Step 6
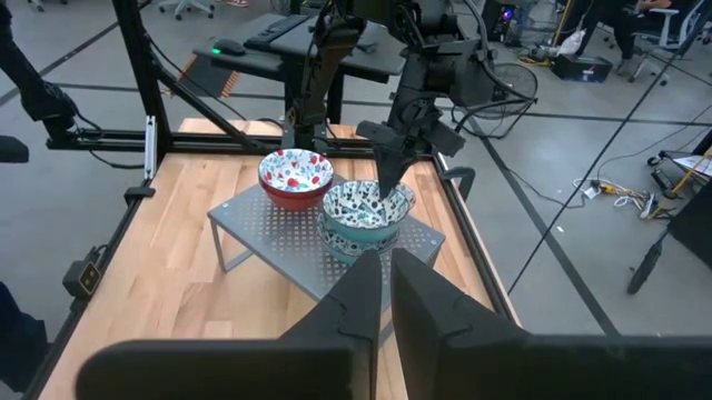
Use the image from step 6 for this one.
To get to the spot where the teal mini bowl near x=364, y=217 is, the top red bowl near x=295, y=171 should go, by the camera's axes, 10.9 centimeters right, 7.1 centimeters down and 8.7 centimeters back.
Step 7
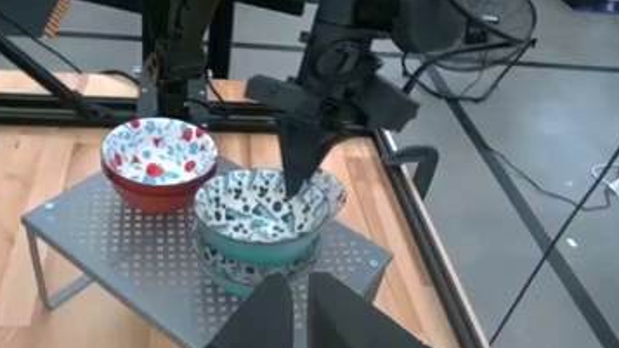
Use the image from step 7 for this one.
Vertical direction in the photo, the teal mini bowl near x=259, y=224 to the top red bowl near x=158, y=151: up.
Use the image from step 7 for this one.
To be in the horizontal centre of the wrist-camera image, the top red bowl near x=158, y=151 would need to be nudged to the right.
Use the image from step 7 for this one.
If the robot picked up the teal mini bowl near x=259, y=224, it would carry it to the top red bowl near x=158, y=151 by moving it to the left in the frame.
